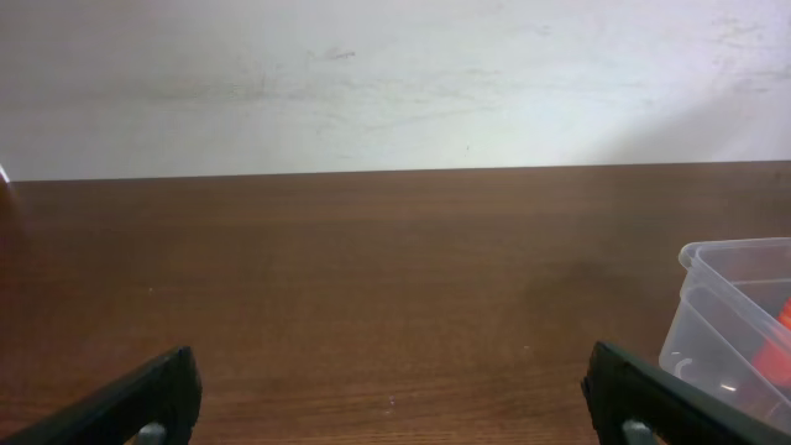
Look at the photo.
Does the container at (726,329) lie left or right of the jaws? right
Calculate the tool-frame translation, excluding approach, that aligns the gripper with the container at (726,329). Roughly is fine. right: 0.20 m and down: 0.09 m
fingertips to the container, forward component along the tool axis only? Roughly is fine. 0.11 m
